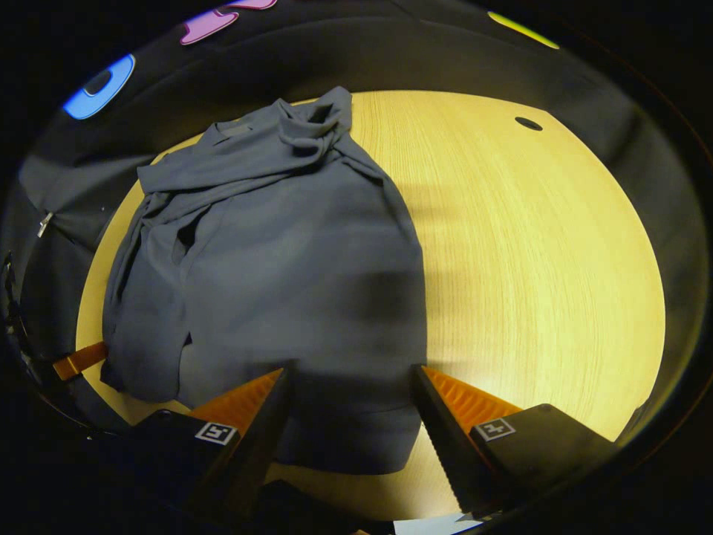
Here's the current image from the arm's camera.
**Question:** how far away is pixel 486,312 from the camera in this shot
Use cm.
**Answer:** That's 16.0 cm.

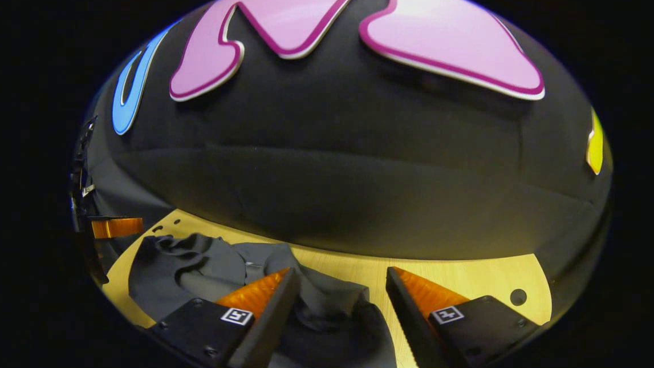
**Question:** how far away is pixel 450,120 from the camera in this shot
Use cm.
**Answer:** That's 10.2 cm.

